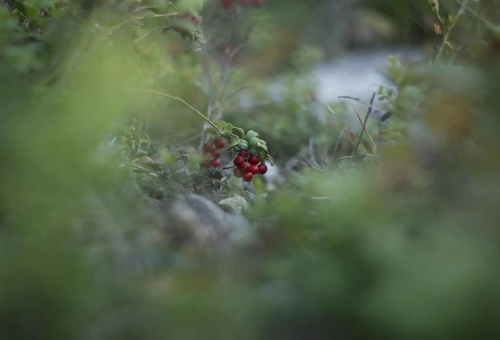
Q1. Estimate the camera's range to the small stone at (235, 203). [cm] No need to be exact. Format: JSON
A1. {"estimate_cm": 61}

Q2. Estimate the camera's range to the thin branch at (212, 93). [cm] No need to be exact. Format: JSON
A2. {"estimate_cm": 80}

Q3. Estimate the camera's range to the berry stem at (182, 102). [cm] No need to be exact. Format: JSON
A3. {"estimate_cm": 63}

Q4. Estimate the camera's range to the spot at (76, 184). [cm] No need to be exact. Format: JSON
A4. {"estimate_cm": 47}

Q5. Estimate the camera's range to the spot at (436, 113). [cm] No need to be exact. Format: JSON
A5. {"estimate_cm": 47}

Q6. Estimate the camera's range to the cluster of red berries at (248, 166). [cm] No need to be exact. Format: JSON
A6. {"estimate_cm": 64}

